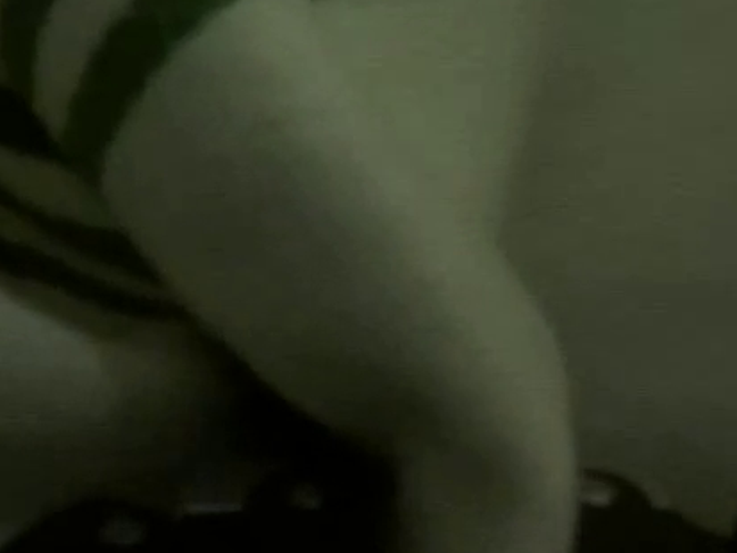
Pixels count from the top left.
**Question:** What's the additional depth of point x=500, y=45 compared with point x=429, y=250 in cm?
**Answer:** 2.5

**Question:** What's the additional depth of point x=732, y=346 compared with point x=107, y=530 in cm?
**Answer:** 3.1

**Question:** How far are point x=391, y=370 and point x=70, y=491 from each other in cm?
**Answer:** 3.9

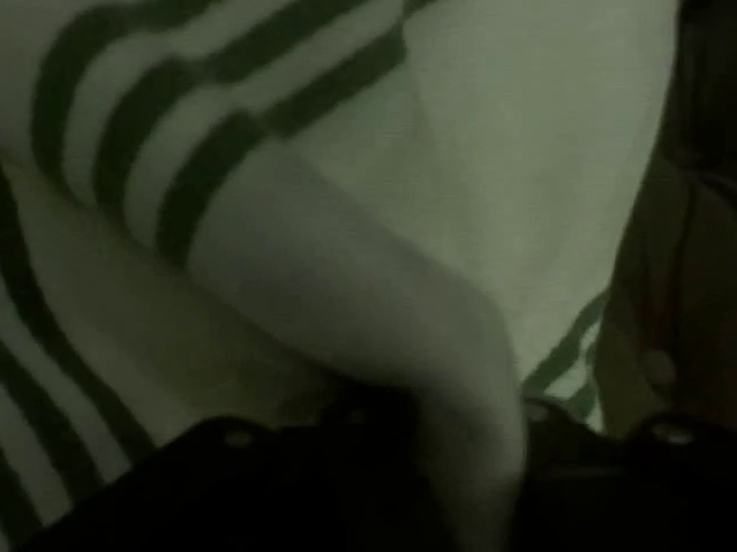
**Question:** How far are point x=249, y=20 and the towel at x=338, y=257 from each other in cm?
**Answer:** 4.3

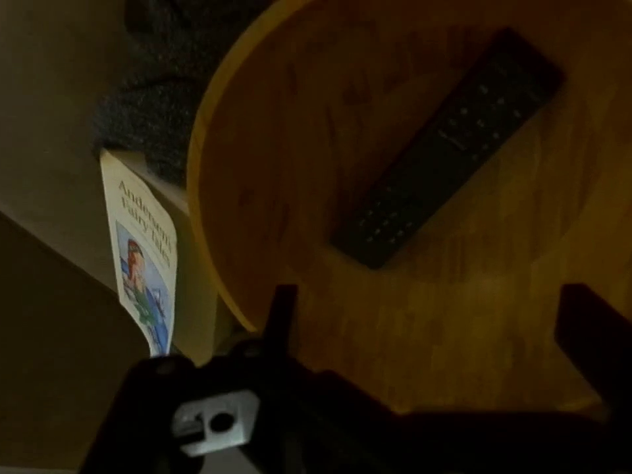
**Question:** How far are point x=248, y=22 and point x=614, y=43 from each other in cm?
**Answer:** 19.0

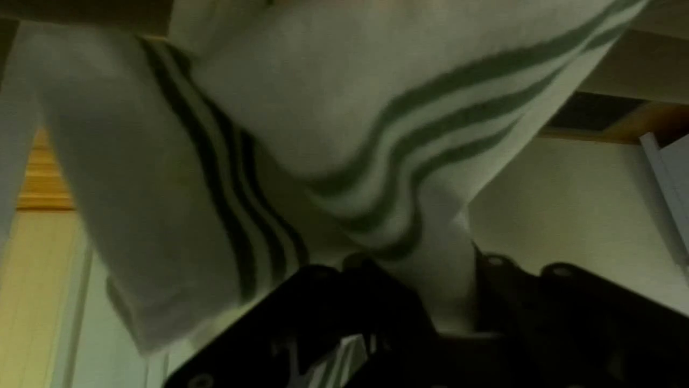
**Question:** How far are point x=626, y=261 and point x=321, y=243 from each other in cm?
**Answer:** 140.2

